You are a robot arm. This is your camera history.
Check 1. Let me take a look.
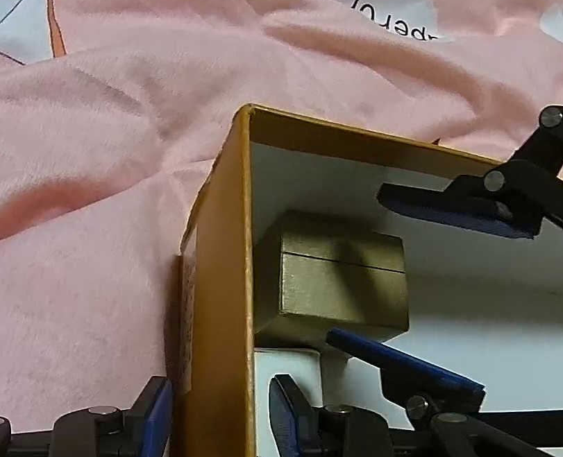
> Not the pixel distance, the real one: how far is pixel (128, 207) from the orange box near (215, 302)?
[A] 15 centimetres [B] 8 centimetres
B
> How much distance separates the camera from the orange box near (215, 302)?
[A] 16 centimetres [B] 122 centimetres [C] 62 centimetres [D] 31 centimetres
A
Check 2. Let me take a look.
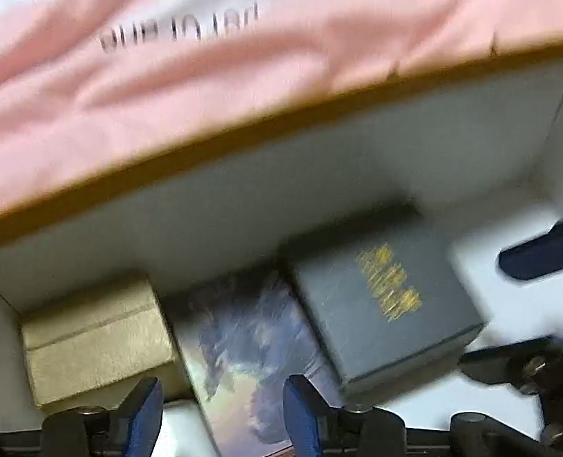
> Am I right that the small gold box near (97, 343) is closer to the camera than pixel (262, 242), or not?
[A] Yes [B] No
A
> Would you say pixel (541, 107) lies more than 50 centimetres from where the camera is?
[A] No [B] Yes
A
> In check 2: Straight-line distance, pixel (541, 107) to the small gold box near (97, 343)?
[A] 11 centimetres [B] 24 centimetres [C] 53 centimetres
B
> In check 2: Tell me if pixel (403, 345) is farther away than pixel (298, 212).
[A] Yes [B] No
B
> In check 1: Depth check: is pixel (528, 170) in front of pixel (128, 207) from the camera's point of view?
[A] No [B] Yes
B
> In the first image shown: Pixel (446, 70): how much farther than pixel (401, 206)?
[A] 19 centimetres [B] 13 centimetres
A
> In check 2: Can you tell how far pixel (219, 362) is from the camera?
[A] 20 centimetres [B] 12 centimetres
A
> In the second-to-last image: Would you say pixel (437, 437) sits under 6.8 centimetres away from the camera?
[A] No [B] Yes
A
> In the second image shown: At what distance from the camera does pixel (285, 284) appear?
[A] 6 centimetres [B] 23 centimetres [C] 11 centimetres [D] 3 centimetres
B
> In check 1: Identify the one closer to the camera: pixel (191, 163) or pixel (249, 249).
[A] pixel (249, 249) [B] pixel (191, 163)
A
